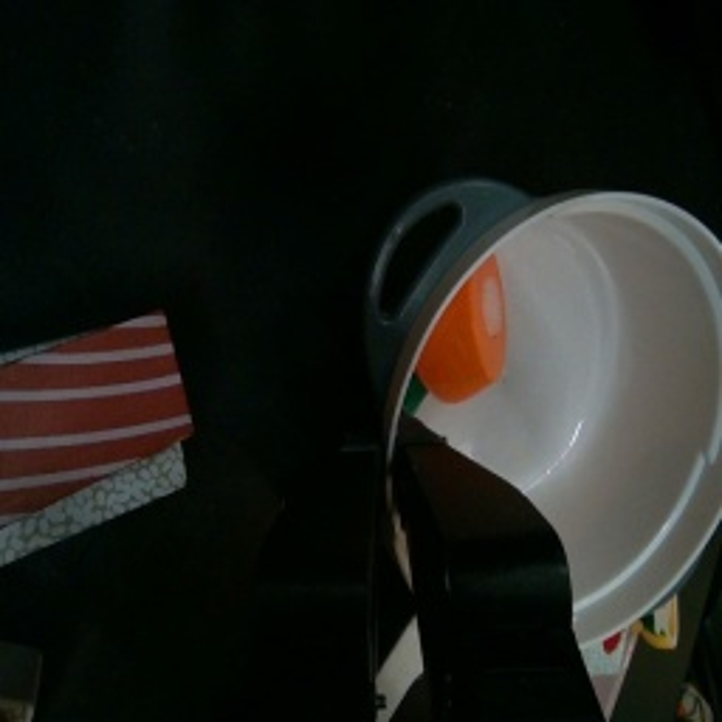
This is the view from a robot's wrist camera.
1. Estimate the distance between the camera and the spot at <509, 624>.
7.0 centimetres
2. How far away from the viewer does the spot at <557, 582> sit?
7.0 centimetres
3. What's the z-distance of the spot at <540, 621> from the camera?
7.0 centimetres
4. Where along the depth axis is the spot at <548, 573>, counting from the camera?
7.0 centimetres
5. How far apart are the spot at <557, 582> and the spot at <509, 624> in real space, point to point?
0.9 centimetres
